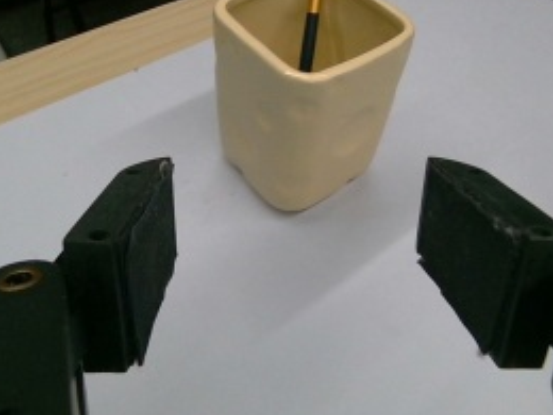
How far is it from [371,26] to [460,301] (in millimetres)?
194

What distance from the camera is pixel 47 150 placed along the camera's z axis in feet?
1.013

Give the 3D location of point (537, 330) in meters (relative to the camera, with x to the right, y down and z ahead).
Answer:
(0.044, 0.021, 0.080)

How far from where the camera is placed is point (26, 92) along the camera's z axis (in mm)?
371

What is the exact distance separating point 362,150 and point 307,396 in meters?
0.138

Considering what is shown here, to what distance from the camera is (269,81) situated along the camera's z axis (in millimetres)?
211

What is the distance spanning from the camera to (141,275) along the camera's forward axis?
82 mm

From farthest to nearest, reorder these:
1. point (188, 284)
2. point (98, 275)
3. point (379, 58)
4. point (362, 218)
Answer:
point (362, 218), point (188, 284), point (379, 58), point (98, 275)

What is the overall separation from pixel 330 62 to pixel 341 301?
14.6 centimetres

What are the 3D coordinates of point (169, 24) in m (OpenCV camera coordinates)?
(-0.104, -0.177, 0.436)

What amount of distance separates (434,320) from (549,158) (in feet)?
0.548

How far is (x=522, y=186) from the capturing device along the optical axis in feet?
1.034

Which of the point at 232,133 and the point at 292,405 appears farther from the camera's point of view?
the point at 232,133

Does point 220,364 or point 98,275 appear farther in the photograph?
point 220,364

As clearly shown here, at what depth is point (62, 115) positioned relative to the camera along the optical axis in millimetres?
329

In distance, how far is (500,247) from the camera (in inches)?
3.12

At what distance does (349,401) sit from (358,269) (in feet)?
0.240

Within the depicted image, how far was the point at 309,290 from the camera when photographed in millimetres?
260

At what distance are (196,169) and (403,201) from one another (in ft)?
0.450

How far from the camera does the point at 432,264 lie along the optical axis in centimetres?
10.3

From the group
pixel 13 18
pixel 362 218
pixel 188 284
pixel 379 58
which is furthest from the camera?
pixel 13 18

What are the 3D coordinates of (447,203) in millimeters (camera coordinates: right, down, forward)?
(35, -1, 96)

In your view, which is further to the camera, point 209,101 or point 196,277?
point 209,101
